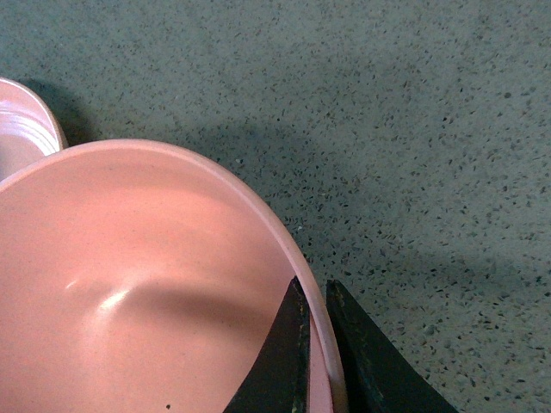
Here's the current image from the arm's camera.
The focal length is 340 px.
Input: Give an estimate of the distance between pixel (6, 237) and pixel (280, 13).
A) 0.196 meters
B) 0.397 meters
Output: A
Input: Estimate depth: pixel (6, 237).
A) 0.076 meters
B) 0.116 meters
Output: B
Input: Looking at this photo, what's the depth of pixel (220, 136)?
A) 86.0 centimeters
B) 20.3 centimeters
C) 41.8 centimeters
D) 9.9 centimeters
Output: B
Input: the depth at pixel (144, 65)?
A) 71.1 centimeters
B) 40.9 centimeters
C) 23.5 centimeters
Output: C
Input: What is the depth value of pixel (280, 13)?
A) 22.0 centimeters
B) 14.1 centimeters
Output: A
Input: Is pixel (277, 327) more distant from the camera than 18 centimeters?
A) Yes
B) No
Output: B
